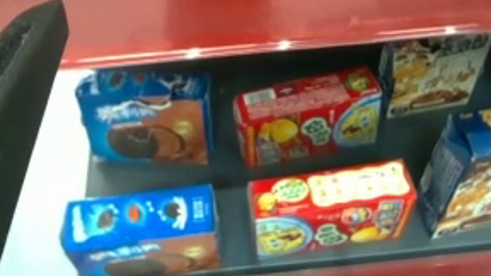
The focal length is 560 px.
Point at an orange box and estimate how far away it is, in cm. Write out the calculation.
Pixel: (324, 210)
Endpoints: (254, 220), (414, 196)
Size in the image = √((414 - 254)² + (220 - 196)²) = 162 px
Actual size ≈ 13.8 cm
Distance = focal length × actual size / size in the image = 560 × 13.8 / 162 = 47.7 cm
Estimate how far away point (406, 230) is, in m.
0.521
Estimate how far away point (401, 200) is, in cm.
47.4
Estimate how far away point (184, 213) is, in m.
0.463
